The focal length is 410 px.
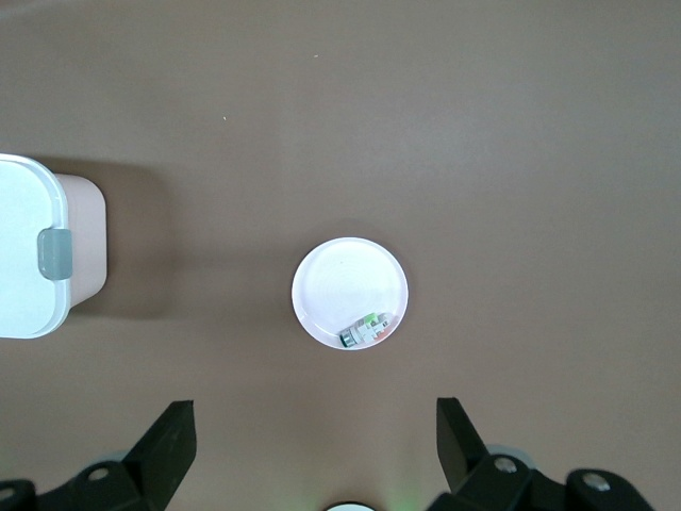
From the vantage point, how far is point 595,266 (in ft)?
2.153

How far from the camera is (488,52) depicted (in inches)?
23.86

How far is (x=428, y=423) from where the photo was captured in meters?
0.711

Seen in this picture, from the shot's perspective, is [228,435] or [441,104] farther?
[228,435]

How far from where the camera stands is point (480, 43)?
0.604 metres

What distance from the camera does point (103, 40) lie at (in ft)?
2.024

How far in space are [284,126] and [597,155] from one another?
1.584 feet

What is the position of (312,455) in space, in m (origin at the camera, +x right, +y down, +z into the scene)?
(-0.054, 0.351, 0.727)

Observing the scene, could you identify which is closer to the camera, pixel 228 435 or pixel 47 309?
pixel 47 309

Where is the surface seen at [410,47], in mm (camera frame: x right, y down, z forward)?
(100, -311, 608)

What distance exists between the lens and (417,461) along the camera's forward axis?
72.4 cm

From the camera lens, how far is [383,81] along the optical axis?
24.28 inches

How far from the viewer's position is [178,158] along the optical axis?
0.644 metres

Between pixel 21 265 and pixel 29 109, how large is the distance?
0.919ft

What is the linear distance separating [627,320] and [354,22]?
0.640 metres

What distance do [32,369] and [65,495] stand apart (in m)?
0.787

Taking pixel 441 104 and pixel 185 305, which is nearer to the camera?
pixel 441 104
